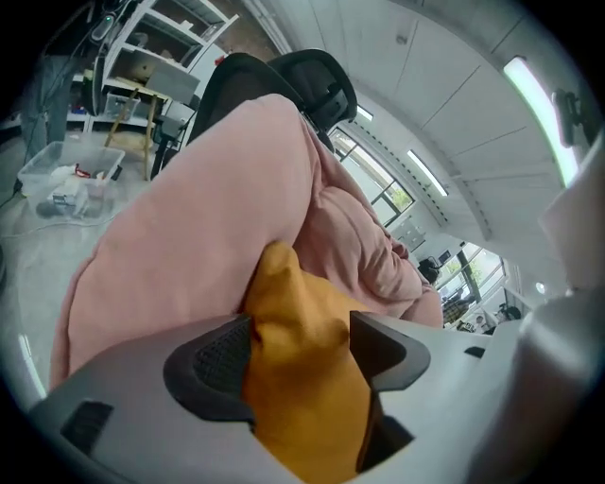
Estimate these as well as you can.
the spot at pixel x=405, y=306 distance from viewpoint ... 0.28 metres.
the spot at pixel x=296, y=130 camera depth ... 0.12 metres.
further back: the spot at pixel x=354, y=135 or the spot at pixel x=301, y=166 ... The spot at pixel x=354, y=135.
